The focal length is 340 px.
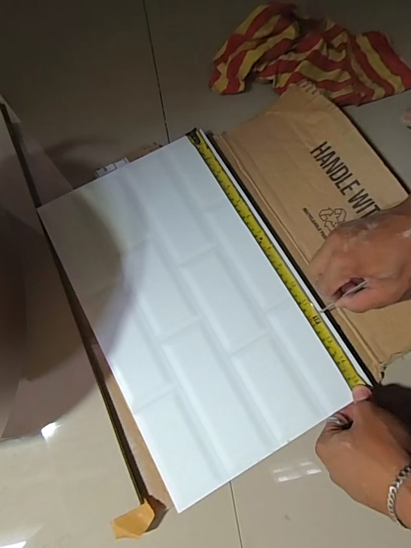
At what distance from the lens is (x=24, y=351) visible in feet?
1.340

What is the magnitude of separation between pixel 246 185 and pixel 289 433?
0.316m

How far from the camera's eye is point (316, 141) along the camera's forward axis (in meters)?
0.464

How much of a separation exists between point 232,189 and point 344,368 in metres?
0.259

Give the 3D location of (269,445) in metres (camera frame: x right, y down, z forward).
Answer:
(0.069, 0.185, 0.361)

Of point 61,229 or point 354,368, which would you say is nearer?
point 354,368

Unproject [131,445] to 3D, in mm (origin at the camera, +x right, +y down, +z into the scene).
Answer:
(-84, 193, 378)

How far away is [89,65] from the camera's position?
1.144m

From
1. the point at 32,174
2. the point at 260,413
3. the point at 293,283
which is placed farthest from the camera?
the point at 32,174

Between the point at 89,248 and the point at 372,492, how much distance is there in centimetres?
38.6

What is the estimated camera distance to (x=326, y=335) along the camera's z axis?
15.47 inches

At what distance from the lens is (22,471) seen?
14.95 inches

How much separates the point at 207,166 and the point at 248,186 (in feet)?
0.209

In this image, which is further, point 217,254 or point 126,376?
point 217,254

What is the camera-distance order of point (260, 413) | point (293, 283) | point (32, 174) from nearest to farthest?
point (260, 413)
point (293, 283)
point (32, 174)

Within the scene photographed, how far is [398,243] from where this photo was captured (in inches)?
11.92

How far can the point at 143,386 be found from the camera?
381 millimetres

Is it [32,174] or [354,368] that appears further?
[32,174]

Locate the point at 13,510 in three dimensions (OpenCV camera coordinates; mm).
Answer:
(-212, 260, 370)

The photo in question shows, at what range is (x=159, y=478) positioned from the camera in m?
0.367

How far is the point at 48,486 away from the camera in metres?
0.376

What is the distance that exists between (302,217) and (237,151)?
13.4cm

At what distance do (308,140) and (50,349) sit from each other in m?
0.442
